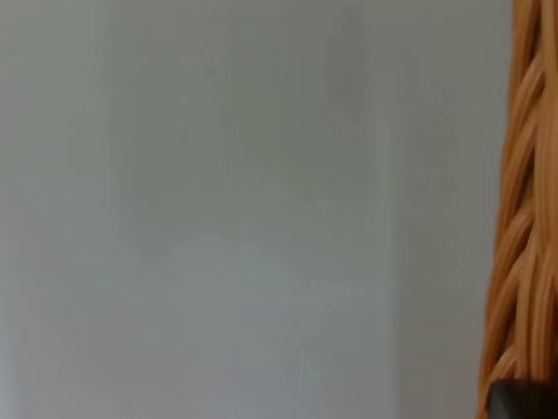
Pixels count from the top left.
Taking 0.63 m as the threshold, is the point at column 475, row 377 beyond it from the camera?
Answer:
No
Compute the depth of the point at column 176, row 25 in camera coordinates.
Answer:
0.208 m
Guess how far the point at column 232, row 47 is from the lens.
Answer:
0.216 m
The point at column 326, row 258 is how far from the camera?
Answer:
0.237 m
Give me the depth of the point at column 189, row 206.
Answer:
0.216 m
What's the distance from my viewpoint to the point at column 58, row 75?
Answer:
0.197 m
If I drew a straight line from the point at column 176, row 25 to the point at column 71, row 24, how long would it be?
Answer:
0.028 m
